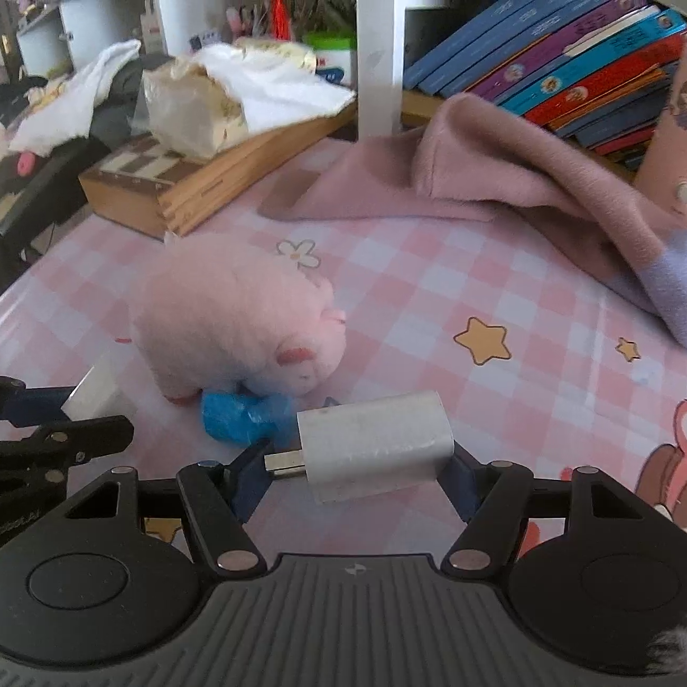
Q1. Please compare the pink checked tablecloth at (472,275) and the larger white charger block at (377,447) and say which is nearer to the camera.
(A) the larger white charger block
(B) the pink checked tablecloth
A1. (A)

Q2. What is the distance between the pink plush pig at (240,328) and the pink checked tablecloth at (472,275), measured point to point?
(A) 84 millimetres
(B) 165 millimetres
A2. (B)

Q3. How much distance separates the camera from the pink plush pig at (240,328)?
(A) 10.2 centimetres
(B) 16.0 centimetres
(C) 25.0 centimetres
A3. (B)

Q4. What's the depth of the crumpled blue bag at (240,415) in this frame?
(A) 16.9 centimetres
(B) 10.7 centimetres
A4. (A)

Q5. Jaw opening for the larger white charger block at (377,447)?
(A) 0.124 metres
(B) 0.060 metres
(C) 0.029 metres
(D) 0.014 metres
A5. (C)

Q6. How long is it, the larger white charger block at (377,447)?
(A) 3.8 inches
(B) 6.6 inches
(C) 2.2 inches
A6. (C)

